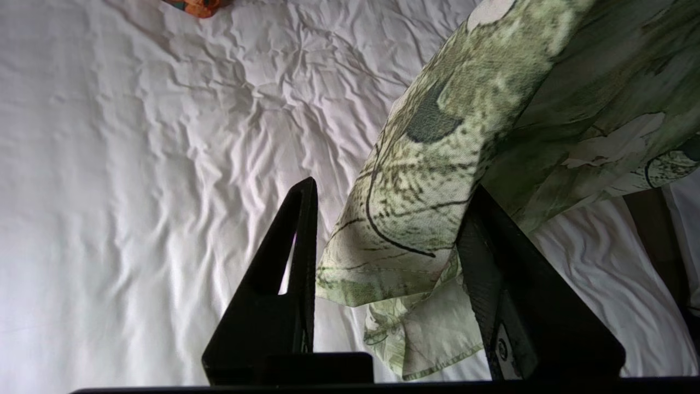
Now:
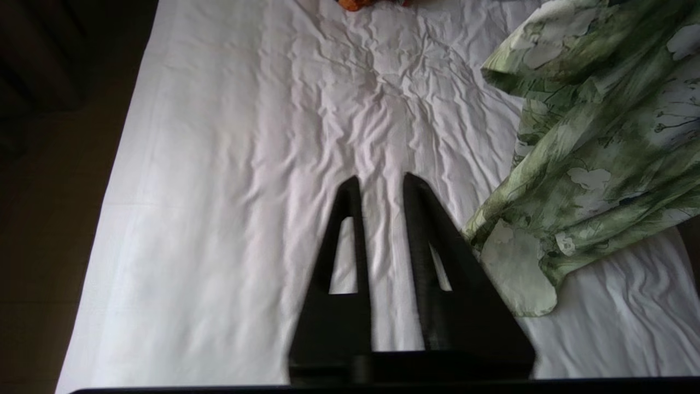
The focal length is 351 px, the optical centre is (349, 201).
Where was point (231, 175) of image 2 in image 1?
[91, 266]
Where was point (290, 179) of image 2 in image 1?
[167, 248]
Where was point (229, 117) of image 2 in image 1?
[75, 193]
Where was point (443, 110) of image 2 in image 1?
[335, 112]
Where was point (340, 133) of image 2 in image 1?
[217, 175]
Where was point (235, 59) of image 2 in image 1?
[68, 117]
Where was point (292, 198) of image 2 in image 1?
[174, 270]
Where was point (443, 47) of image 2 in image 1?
[324, 34]
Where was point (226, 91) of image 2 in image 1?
[64, 160]
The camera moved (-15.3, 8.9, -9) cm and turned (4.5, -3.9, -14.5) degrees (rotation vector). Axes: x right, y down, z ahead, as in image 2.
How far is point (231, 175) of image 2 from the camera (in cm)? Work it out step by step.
Match in image 1: (91, 266)
Lens distortion: small
With the camera's turn undone = (91, 266) rotated by (-4.5, 3.9, 14.5) degrees = (113, 229)
Shift in x = 113 − 231 = -118 px
Pixels from centre = 113 − 349 = -236 px
Depth = (focal length × move right − pixels from centre × move ahead) ÷ shift = (351 × (-15.3) − (-236) × (-9)) ÷ (-118) = (-5370.3 − 2124) ÷ (-118) = -7494.3 ÷ (-118) = 63.5 cm
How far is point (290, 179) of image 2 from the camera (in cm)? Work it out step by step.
Match in image 1: (167, 248)
Lens distortion: small
With the camera's turn undone = (167, 248) rotated by (-4.5, 3.9, 14.5) degrees = (186, 231)
Shift in x = 186 − 290 = -104 px
Pixels from centre = 186 − 349 = -163 px
Depth = (focal length × move right − pixels from centre × move ahead) ÷ shift = (351 × (-15.3) − (-163) × (-9)) ÷ (-104) = (-5370.3 − 1467) ÷ (-104) = -6837.3 ÷ (-104) = 65.7 cm
